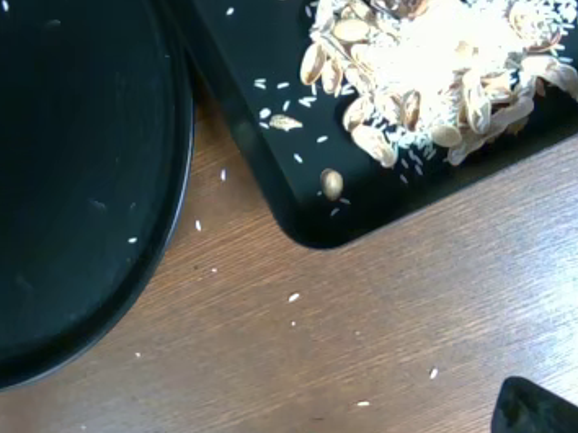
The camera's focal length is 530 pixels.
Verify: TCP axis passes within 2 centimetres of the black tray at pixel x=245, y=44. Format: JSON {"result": false}
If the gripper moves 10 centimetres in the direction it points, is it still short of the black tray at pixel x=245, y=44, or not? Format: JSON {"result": true}
